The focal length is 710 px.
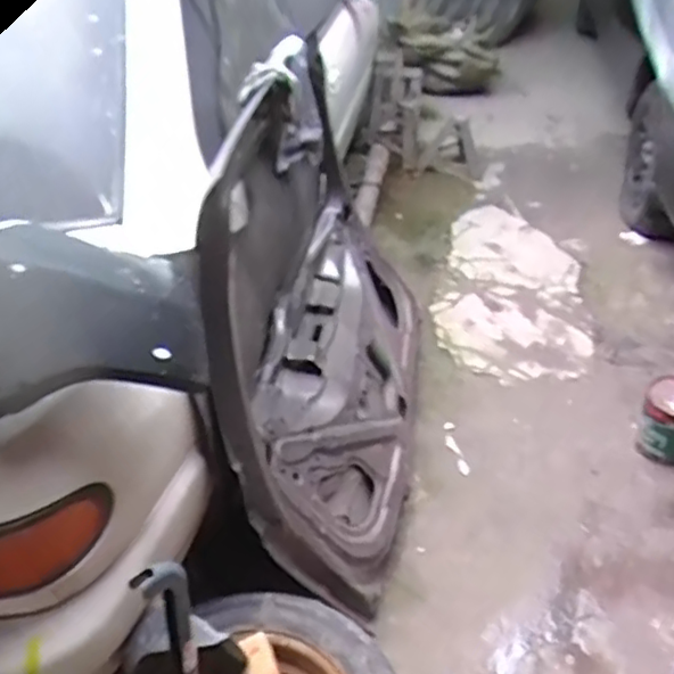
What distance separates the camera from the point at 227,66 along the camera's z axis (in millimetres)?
1655

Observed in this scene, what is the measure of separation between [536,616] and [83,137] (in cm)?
140.4

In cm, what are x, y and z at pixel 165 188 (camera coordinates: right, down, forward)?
(-35.3, -30.6, 146.8)

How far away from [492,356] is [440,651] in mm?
1050

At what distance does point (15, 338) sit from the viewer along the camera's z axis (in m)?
0.842

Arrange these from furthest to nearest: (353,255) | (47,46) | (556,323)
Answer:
(556,323) → (353,255) → (47,46)

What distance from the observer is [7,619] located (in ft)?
3.448

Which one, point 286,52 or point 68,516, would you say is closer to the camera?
point 68,516

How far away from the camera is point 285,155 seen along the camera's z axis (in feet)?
5.581

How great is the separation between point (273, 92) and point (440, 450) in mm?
1063

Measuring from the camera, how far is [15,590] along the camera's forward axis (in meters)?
1.031

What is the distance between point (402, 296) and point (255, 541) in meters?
1.107

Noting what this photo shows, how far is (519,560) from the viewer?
5.698 ft

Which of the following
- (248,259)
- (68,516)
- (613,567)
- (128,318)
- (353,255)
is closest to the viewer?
(128,318)

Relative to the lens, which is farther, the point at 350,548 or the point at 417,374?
the point at 417,374

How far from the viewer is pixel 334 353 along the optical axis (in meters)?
1.860

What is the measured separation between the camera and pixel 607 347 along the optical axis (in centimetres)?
234.6

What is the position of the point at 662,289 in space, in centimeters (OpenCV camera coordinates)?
(121.1, -17.6, 265.4)

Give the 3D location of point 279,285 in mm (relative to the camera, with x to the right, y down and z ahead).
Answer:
(-144, -130, 1787)

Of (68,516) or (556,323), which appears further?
(556,323)

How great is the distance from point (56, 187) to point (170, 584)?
0.726m

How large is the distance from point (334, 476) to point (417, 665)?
1.434ft

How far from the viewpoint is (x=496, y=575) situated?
1708mm
